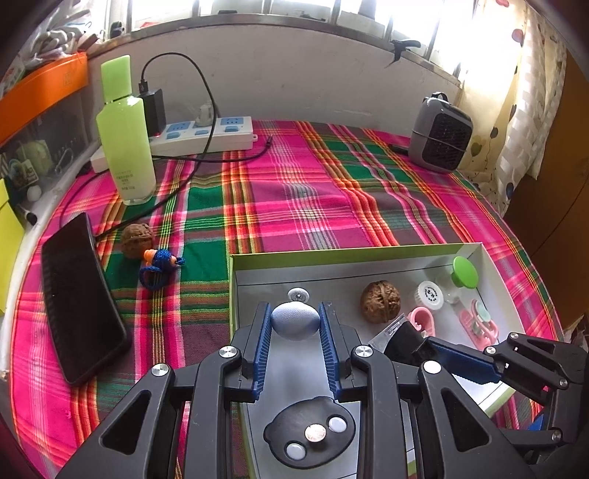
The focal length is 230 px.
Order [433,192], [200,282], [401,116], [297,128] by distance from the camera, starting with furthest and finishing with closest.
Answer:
[401,116] → [297,128] → [433,192] → [200,282]

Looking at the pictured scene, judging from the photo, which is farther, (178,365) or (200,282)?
(200,282)

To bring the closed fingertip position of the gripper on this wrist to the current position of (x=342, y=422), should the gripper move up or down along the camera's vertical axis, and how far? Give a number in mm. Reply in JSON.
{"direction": "down", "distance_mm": 55}

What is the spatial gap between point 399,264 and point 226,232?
0.146 metres

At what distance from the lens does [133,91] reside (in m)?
0.277

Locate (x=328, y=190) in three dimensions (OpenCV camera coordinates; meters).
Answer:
(0.037, -0.066, 0.239)

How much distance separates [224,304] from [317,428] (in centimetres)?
9.8

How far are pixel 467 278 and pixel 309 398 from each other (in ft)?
0.514

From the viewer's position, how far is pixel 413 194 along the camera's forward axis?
27.2cm

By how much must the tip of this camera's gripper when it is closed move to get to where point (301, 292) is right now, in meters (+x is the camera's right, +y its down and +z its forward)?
(0.004, -0.011, -0.001)

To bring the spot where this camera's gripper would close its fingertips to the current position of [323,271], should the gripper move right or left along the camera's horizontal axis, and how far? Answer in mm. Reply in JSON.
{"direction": "right", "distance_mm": 20}

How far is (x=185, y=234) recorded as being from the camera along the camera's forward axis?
0.178 m

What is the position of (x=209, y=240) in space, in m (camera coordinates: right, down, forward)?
(-0.070, -0.008, 0.177)

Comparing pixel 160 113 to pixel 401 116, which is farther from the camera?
pixel 401 116

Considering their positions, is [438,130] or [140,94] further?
[438,130]

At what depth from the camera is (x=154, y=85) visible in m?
0.291

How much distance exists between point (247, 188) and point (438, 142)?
32.0 cm

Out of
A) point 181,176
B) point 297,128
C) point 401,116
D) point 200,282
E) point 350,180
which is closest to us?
point 200,282

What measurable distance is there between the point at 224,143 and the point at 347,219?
188 mm

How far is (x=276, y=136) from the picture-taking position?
1.052ft

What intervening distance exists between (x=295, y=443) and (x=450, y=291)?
0.565ft

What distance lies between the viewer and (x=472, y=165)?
514mm

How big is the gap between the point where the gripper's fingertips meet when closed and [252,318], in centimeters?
3.1

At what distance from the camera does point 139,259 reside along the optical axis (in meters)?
0.155

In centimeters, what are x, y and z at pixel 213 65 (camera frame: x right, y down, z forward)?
(-15.5, -35.6, 30.6)

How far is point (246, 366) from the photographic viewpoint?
0.072 meters

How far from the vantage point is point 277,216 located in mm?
204
